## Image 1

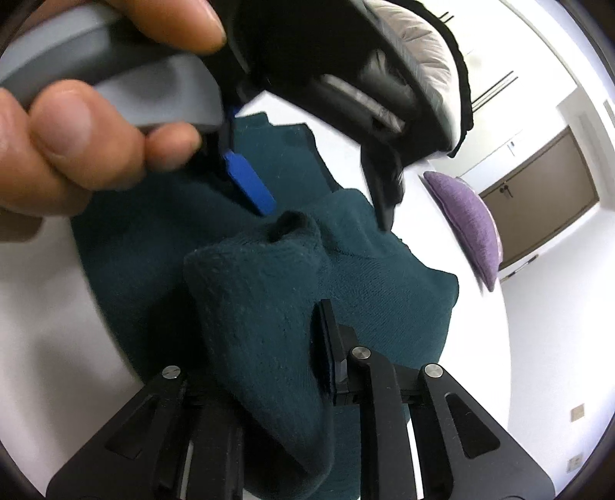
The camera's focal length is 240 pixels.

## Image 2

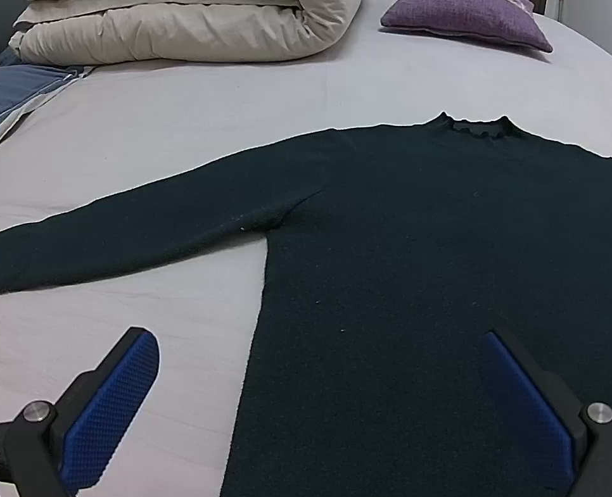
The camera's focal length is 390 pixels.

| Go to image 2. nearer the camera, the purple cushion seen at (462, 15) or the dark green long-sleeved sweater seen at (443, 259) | The dark green long-sleeved sweater. |
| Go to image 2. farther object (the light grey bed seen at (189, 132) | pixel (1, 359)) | The light grey bed seen at (189, 132). |
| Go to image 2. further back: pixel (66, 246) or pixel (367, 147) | Pixel (367, 147). |
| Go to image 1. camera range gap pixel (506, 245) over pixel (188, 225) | 1677 mm. |
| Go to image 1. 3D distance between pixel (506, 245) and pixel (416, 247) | 2396 mm. |
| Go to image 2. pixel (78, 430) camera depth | 67 mm. |
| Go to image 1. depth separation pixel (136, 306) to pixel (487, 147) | 1337 mm. |
